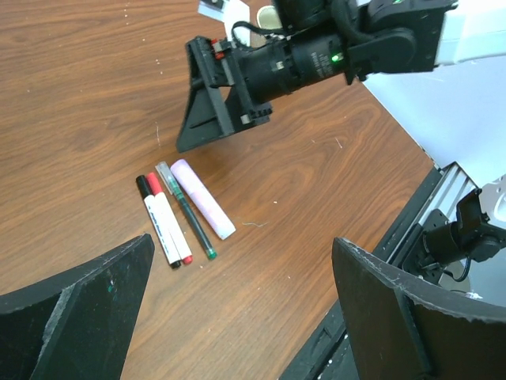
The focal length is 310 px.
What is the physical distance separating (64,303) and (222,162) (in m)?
0.38

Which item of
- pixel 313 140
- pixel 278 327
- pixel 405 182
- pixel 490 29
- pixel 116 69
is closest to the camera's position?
pixel 490 29

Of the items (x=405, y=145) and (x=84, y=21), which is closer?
(x=84, y=21)

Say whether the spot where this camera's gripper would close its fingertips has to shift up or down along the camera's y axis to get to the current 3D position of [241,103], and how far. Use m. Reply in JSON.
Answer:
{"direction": "up", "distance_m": 0.120}

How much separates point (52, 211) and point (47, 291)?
0.980ft

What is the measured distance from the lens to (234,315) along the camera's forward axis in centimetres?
36.4

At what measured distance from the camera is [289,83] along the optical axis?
0.32 metres

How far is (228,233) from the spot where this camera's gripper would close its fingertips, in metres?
0.25

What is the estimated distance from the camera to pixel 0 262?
0.956 ft

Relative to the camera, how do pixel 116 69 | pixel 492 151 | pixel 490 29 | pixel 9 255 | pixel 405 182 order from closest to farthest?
1. pixel 490 29
2. pixel 9 255
3. pixel 116 69
4. pixel 405 182
5. pixel 492 151

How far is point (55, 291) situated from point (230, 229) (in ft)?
1.04

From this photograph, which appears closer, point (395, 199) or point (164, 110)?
point (164, 110)

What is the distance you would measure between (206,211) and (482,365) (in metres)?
0.36

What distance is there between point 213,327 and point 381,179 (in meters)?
0.43

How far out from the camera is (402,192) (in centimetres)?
61.3

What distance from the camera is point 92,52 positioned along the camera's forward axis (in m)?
0.44

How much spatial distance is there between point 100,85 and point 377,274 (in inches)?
17.78

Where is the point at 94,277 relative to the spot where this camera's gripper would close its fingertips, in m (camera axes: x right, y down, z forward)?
(-0.042, 0.002, -0.054)

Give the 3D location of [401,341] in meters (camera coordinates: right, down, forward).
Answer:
(0.036, 0.037, 0.077)

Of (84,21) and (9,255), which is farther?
(84,21)

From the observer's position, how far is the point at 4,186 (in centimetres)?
32.1

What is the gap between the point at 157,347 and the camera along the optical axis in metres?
0.32

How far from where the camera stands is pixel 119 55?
462mm

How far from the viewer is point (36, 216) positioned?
0.32 meters

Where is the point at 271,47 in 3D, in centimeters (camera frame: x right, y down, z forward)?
(1.3, -15.1, 32.1)

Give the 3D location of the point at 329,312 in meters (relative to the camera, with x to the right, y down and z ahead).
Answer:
(0.097, 0.164, 0.420)

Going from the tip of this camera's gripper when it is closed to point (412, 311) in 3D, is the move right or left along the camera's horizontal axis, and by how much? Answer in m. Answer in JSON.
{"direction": "right", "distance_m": 0.045}
